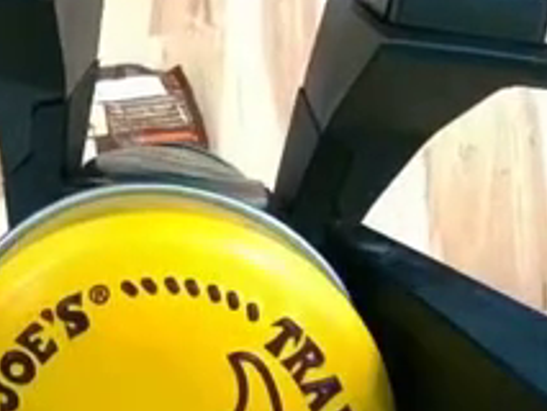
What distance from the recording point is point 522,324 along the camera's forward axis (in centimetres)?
8.4

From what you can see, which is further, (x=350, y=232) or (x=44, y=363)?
(x=350, y=232)

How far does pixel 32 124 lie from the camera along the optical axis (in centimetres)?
13.7

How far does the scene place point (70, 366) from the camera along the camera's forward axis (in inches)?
3.00

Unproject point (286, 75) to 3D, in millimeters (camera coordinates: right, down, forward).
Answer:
(5, -61, 402)

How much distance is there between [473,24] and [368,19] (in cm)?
1.5

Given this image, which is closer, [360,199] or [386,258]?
[386,258]

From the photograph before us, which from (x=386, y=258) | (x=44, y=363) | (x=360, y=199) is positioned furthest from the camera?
(x=360, y=199)

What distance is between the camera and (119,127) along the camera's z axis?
37.8 cm

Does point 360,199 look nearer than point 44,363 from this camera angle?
No

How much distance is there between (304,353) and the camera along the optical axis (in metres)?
0.081

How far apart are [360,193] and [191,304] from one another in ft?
0.234

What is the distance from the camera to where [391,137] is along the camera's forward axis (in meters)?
0.139

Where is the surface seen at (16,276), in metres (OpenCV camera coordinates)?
(-0.024, 0.007, 0.076)

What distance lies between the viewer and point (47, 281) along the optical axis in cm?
7.6

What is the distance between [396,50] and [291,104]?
273 mm

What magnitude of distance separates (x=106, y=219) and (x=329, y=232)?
3.7 cm

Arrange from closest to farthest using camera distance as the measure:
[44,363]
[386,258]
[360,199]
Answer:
[44,363] < [386,258] < [360,199]

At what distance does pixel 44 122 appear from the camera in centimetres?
13.7

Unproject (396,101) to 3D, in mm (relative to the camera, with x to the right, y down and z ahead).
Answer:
(18, -16, 132)

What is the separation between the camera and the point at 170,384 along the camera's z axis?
78 mm

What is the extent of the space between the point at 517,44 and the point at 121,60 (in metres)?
0.331

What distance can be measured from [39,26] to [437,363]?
7.5 cm
